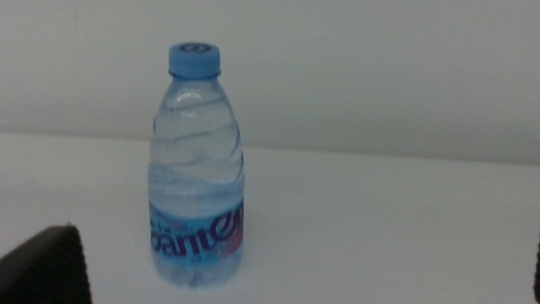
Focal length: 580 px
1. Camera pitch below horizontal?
about 29 deg
